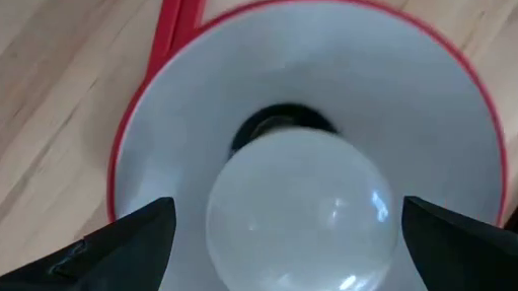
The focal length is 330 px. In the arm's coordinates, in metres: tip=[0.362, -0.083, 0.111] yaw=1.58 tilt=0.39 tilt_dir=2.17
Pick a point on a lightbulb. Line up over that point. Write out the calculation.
Lightbulb: pixel (300, 220)
Spot straight below the gripper: (289, 209)
Error right in the picture ≈ 0.001 m
Error up in the picture ≈ -0.002 m
Picture right, in the arm's axes = (cos(yaw), sin(yaw)) = (cos(1.58), sin(1.58)) = (-0.009, 1.000)
Picture up, in the arm's axes = (-sin(yaw), cos(yaw)) = (-1.000, -0.009)
Move = error right * picture right + error up * picture up = 0.001 * (-0.009, 1.000) + (-0.002) * (-1.000, -0.009) = (0.002, 0.001) m
Target = tip + move = (0.362, -0.083) + (0.002, 0.001) = (0.364, -0.082) m
Distance to move = sqrt(0.002^2 + 0.001^2) = 0.002 m
Lined up before moving (within 0.02 m)? 0.002 < 0.02, so yes
